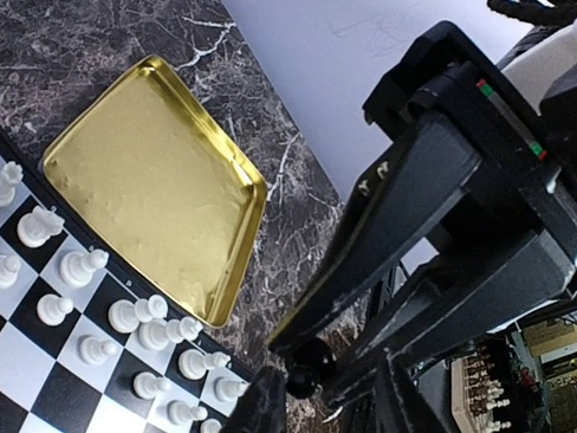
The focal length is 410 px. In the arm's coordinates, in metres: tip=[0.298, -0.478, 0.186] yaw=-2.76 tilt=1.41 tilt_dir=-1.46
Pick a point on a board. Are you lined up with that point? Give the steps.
Board: at (26, 392)
Going straight down, the gripper lands at: (68, 404)
Error right in the picture: about -0.023 m
Error up in the picture: about -0.003 m
Picture right, in the arm's axes = (cos(yaw), sin(yaw)) = (cos(-2.76), sin(-2.76)) = (-0.928, -0.372)
Picture up, in the arm's axes = (-sin(yaw), cos(yaw)) = (0.372, -0.928)
Move = error right * picture right + error up * picture up = -0.023 * (-0.928, -0.372) + (-0.003) * (0.372, -0.928) = (0.020, 0.011) m
Target = tip + move = (0.298, -0.478) + (0.020, 0.011) = (0.318, -0.467) m
Length of the move = sqrt(0.020^2 + 0.011^2) = 0.023 m
Lined up (within 0.02 m)? 0.023 >= 0.02, so no
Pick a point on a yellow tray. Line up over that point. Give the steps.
Yellow tray: at (144, 165)
Going straight down, the gripper lands at: (68, 404)
Error right in the picture: about 0.000 m
Error up in the picture: about 0.182 m
Picture right, in the arm's axes = (cos(yaw), sin(yaw)) = (cos(-2.76), sin(-2.76)) = (-0.928, -0.372)
Picture up, in the arm's axes = (-sin(yaw), cos(yaw)) = (0.372, -0.928)
Move = error right * picture right + error up * picture up = 0.000 * (-0.928, -0.372) + 0.182 * (0.372, -0.928) = (0.068, -0.169) m
Target = tip + move = (0.298, -0.478) + (0.068, -0.169) = (0.366, -0.647) m
Length of the move = sqrt(0.068^2 + (-0.169)^2) = 0.182 m
Lined up already (within 0.02 m)? 0.182 >= 0.02, so no
